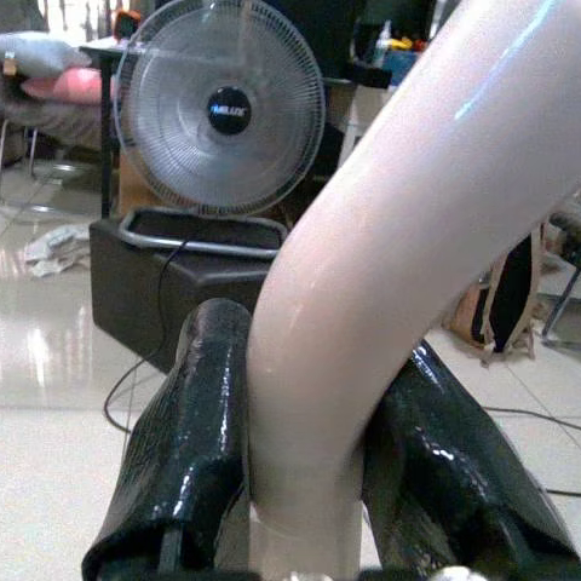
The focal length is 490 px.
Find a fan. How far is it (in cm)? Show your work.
Position in the image: (220, 99)
Edges: (115, 108), (323, 108)
Apparent size = 323 - 115 = 208 px
Physical size ≈ 41.8 cm
Depth = focal length · physical size / apparent size = 490 · 41.8 / 208 = 98.5 cm
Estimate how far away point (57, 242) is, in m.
1.442
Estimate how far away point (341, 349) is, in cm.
6.4
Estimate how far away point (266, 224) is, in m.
1.184
